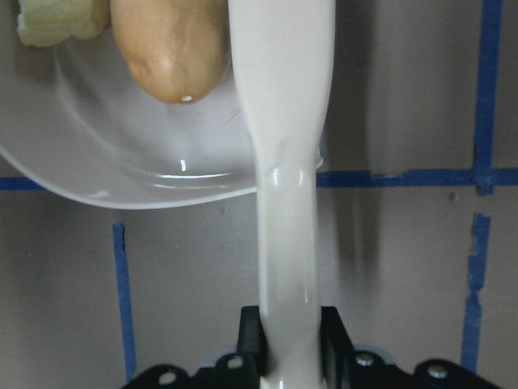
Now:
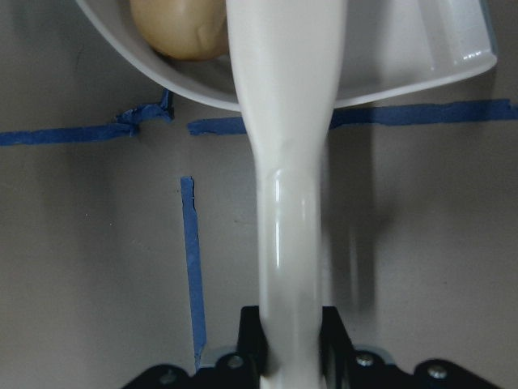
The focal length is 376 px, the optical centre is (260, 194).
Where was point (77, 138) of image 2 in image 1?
[20, 187]
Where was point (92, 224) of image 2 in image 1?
[34, 262]
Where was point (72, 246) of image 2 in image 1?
[15, 282]
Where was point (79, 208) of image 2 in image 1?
[22, 248]
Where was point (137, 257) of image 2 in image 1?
[74, 292]
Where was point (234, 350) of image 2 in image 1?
on the gripper
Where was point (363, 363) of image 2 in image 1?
on the gripper
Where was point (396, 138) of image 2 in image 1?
hidden
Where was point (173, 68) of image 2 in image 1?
moved
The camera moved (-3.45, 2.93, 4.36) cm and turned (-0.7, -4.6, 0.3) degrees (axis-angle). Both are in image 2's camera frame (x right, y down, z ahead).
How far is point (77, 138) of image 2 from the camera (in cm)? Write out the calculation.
Match in image 1: (20, 187)
Lens distortion: small
Corrected for the turn = (20, 187) rotated by (0.7, 4.6, -0.3) degrees = (60, 184)
Parallax in y = 184 - 138 = 46 px
Pixels from centre = 184 - 194 = -10 px
Depth = (focal length * move down - pixels from centre * move ahead) / parallax = (376 * 2.93 - (-10) * 4.36) / 46 = (1101.68 - (-43.6)) / 46 = 1145.28 / 46 = 24.9 cm
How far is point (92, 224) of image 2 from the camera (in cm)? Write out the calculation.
Match in image 1: (34, 262)
Lens distortion: small
Corrected for the turn = (34, 262) rotated by (0.7, 4.6, -0.3) degrees = (74, 256)
Parallax in y = 256 - 224 = 32 px
Pixels from centre = 256 - 194 = 62 px
Depth = (focal length * move down - pixels from centre * move ahead) / parallax = (376 * 2.93 - 62 * 4.36) / 32 = (1101.68 - 270.32) / 32 = 831.36 / 32 = 26.0 cm
